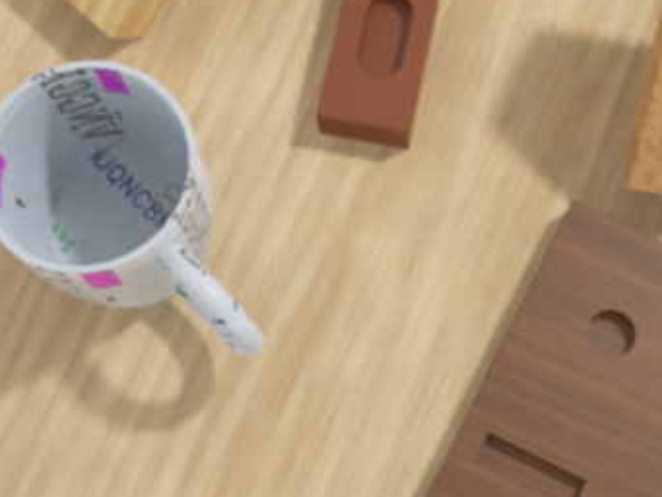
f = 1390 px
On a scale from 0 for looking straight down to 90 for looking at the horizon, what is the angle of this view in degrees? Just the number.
16
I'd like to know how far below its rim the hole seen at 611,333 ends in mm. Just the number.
6
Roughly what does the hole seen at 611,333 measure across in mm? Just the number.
17
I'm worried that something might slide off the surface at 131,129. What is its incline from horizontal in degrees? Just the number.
83
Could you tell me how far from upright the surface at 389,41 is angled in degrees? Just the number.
90
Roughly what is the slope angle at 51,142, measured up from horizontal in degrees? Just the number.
85
